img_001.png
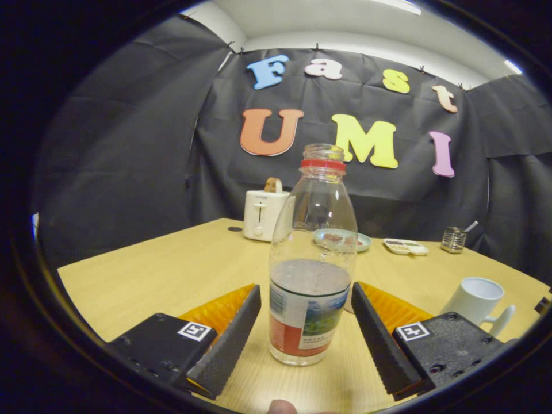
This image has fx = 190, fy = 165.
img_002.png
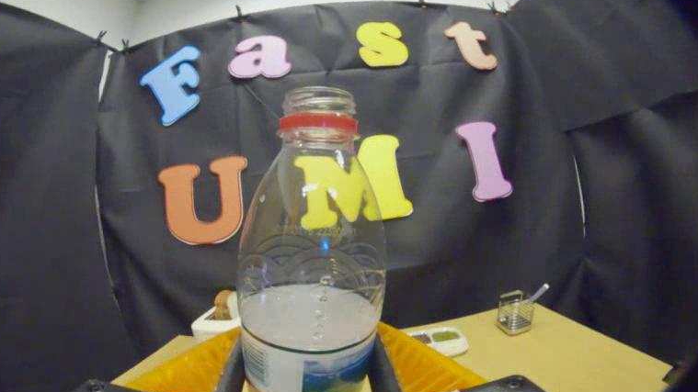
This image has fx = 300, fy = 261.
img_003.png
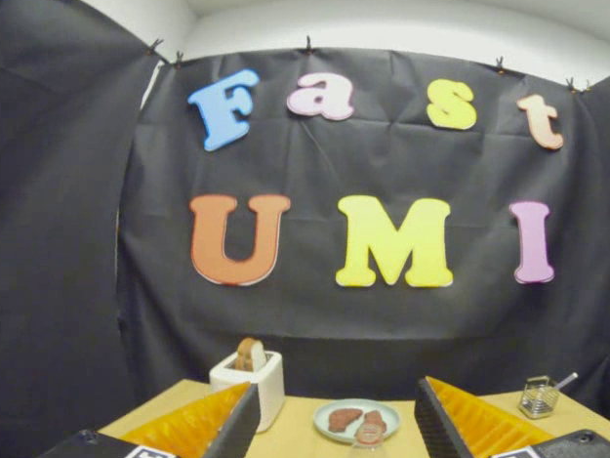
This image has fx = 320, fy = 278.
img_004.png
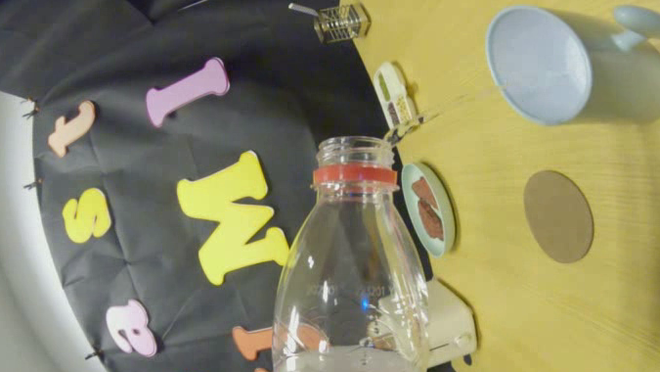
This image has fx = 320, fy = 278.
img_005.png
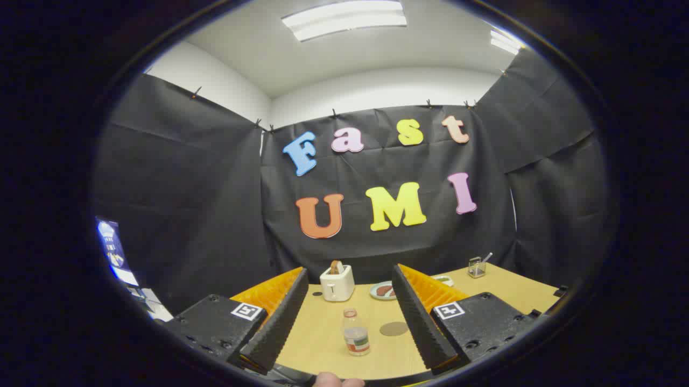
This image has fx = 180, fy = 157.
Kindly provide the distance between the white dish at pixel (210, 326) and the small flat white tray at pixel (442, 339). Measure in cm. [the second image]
55.2 cm

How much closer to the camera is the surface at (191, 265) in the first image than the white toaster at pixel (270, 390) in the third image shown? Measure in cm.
28.3 cm

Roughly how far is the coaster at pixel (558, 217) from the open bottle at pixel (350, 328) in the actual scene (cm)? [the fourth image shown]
28.3 cm

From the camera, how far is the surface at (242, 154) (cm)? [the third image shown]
102.5 cm

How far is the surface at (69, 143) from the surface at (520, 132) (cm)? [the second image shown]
166.1 cm

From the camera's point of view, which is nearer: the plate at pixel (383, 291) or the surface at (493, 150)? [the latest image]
the plate at pixel (383, 291)

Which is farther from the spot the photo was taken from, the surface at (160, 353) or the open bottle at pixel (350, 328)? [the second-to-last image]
the surface at (160, 353)

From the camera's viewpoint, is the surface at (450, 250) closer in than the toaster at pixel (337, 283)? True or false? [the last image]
false

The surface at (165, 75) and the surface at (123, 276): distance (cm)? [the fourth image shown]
80.3 cm

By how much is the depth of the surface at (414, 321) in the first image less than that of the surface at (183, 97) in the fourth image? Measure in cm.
84.3 cm

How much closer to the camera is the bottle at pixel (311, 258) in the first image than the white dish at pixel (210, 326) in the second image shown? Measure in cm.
43.0 cm

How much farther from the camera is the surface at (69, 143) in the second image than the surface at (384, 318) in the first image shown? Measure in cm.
62.4 cm

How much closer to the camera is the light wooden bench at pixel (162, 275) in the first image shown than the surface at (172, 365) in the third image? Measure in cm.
60.8 cm

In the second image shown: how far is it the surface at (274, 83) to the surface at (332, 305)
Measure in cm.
105.2 cm

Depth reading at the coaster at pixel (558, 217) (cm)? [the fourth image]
26.1 cm

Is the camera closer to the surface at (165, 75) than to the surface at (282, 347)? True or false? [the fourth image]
false

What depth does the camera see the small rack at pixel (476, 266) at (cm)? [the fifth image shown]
66.1 cm

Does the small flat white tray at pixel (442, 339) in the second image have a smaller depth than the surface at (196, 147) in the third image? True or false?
true

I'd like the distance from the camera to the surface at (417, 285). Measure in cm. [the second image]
87.8 cm

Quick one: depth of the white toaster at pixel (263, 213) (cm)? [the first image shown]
55.3 cm

